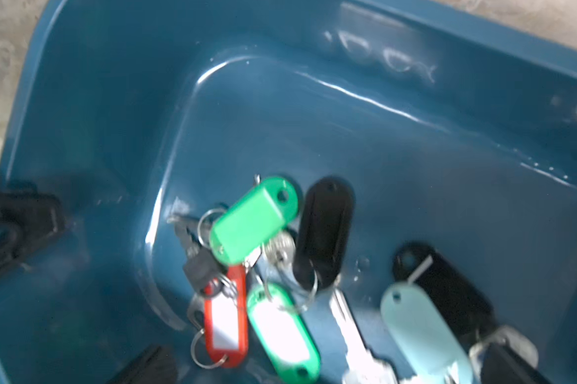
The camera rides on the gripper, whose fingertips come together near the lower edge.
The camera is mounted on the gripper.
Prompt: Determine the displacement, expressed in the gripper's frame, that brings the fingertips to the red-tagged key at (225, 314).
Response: Left by 5.3 centimeters, down by 4.8 centimeters, forward by 6.1 centimeters

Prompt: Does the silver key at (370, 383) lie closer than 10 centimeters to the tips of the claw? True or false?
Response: True

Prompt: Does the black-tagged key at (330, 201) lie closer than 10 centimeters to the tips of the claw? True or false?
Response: True

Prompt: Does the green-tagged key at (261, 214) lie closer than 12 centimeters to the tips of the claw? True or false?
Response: True

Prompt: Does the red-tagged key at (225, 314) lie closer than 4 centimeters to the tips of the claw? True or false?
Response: False

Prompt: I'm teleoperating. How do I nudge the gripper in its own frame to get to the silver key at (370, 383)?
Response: Right by 2.0 centimeters, down by 6.6 centimeters, forward by 4.0 centimeters

